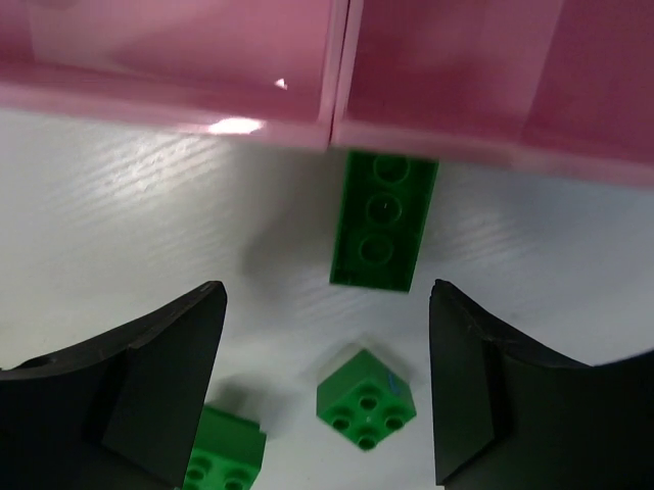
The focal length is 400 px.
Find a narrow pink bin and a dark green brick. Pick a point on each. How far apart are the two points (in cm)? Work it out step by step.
Narrow pink bin: pixel (221, 66), depth ≈ 13.6 cm
Dark green brick: pixel (386, 191), depth ≈ 14.5 cm
Offset in the image plane ≈ 7.1 cm
Depth offset = 14.5 - 13.6 = 0.9 cm
Distance = √(offset in the image plane² + depth offset²) = √(7.1² + 0.9²) = 7.2 cm
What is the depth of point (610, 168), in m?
0.078
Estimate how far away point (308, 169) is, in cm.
15.1
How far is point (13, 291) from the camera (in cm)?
17.0
